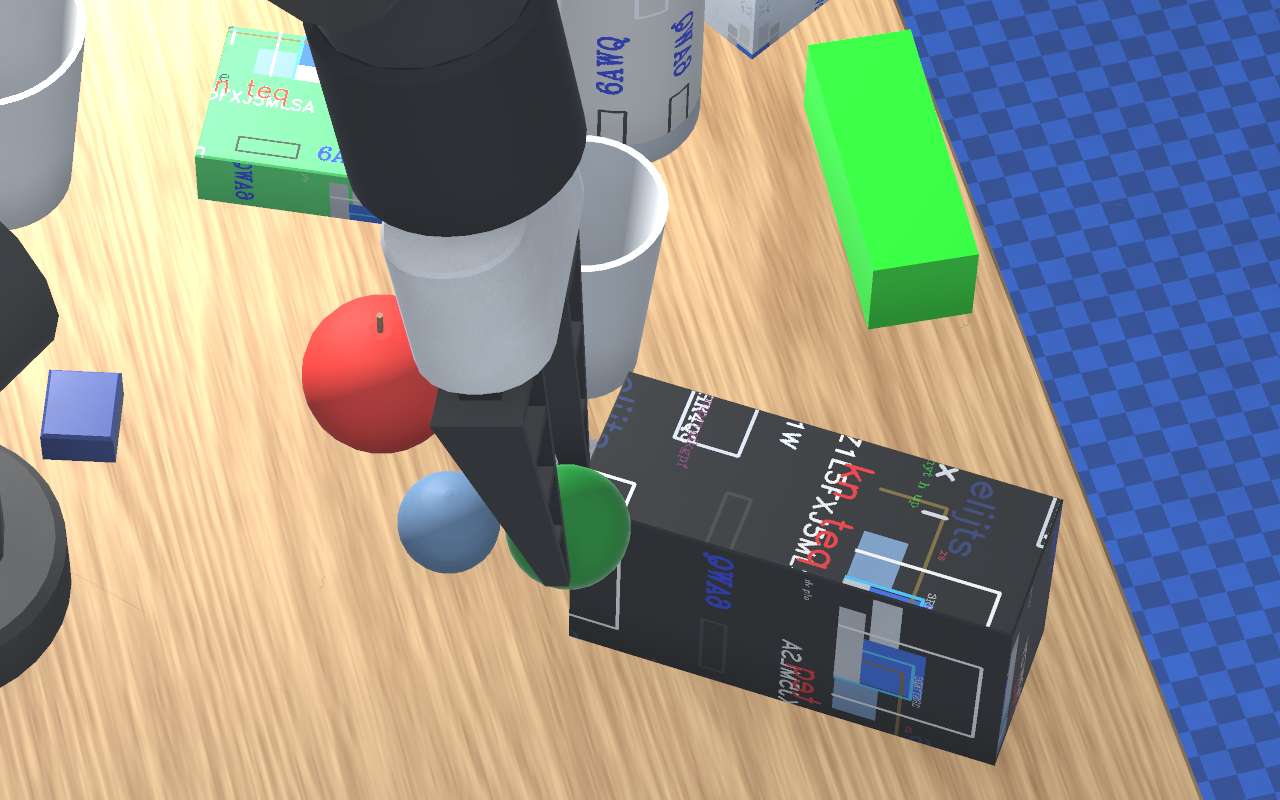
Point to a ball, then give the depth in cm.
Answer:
(446,523), 206.0 cm

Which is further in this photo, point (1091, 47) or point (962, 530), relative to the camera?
point (1091, 47)

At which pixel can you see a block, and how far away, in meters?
[82,416], 2.109 meters

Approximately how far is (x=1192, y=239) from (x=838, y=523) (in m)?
1.415

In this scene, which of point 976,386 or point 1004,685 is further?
point 976,386

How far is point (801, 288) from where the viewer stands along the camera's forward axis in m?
2.173

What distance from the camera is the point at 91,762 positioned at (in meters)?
2.038

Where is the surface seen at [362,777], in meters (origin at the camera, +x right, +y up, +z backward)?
(-0.105, -0.143, -2.036)

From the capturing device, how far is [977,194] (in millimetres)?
3394

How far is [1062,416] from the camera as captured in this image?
329.6 centimetres

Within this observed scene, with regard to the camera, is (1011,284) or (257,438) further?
(1011,284)

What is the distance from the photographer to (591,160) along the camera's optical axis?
2098 mm

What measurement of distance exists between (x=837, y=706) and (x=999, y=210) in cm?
136.9

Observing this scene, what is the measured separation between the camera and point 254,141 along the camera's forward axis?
2.174 meters

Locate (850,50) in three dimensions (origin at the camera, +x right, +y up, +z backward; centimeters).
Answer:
(8.6, 14.3, -219.4)

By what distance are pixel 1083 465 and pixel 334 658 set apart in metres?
1.271

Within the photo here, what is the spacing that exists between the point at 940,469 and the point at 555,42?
517 mm

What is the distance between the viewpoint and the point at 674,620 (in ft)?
6.690

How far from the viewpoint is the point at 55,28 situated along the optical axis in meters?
2.158
